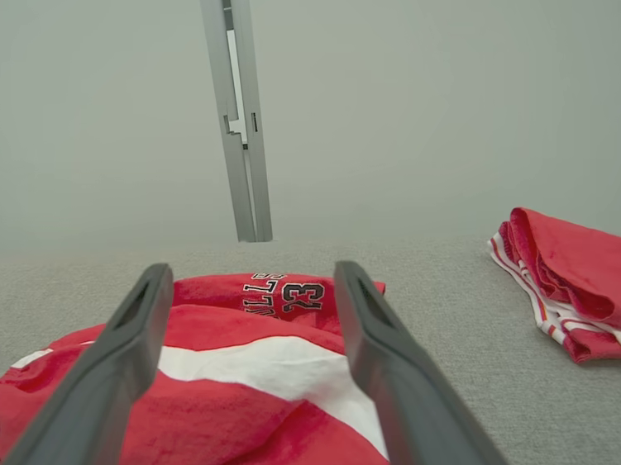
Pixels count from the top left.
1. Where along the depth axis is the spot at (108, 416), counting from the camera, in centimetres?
That's 6.5cm.
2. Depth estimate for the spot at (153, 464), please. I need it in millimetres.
I'd say 201mm.
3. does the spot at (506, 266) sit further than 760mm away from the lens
No
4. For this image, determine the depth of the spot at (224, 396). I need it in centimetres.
Close to 22.0cm.
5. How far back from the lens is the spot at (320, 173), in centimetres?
Its depth is about 81.1cm.
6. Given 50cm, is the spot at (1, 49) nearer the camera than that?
No
